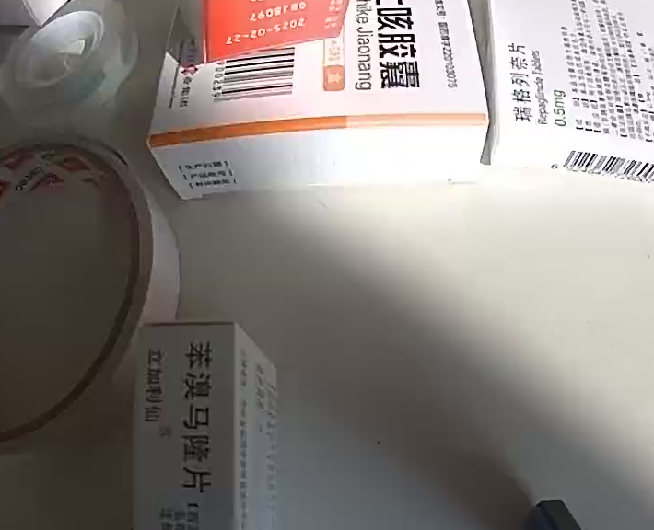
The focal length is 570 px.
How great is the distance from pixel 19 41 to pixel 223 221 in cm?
10.2

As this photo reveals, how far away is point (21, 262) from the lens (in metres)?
0.133

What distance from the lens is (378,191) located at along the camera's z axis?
5.19 inches

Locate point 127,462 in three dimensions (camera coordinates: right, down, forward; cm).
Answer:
(-4.5, 4.2, 11.5)

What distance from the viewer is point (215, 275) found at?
0.421 feet

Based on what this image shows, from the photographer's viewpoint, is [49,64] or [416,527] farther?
[49,64]

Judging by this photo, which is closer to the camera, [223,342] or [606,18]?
[223,342]

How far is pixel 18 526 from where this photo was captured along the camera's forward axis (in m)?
0.112

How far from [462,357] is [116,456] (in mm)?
79

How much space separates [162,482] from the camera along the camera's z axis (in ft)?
0.254

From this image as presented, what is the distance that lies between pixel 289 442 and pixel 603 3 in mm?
139

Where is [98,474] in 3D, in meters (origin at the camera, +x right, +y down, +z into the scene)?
(-0.052, 0.045, 0.115)

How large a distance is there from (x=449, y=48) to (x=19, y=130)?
0.123m

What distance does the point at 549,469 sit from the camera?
10.6 cm

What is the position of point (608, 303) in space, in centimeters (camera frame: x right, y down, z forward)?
(6.3, 0.7, 11.7)

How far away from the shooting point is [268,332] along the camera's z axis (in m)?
0.122

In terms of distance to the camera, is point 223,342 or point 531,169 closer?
point 223,342

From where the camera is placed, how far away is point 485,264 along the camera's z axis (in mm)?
123

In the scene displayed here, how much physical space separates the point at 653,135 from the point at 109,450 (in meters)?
0.146

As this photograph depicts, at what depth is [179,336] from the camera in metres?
0.084

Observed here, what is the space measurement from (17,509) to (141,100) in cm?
11.1
